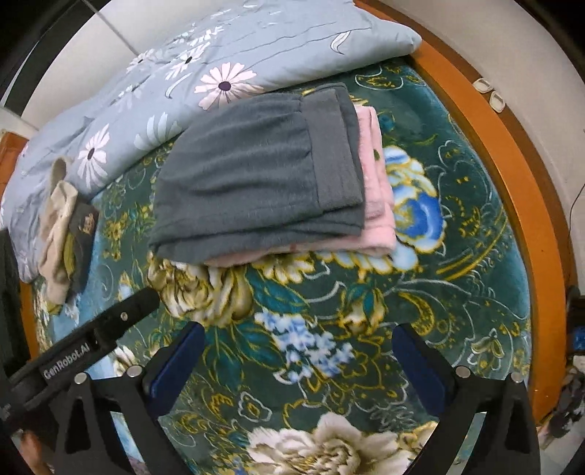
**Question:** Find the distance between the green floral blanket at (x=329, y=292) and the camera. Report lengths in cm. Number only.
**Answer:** 28.6

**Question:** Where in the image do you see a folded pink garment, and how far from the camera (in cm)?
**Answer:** (x=376, y=190), 23.0 cm

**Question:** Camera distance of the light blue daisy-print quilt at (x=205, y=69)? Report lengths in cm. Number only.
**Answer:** 33.9

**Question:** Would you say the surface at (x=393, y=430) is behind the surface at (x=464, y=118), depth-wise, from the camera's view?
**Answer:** Nope.

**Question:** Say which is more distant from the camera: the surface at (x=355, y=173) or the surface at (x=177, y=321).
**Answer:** surface at (x=177, y=321)

